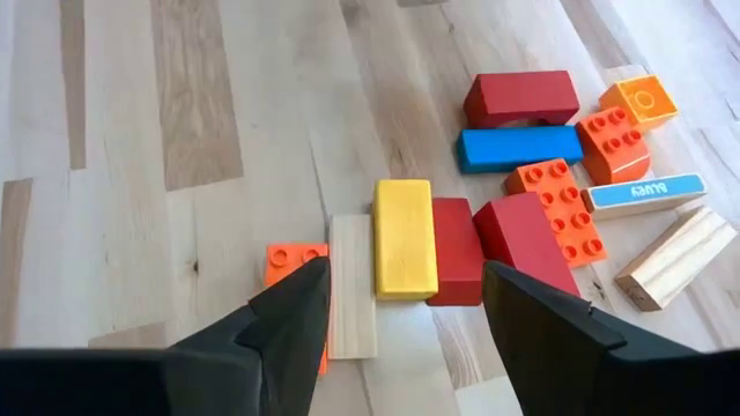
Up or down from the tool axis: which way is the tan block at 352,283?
down
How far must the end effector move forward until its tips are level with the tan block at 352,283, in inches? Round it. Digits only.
3
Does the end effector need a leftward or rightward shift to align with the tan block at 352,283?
left
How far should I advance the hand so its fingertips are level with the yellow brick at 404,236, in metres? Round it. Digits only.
0.08
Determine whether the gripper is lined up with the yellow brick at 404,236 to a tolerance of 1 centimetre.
no
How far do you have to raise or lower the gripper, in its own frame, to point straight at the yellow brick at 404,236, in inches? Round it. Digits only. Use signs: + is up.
-1
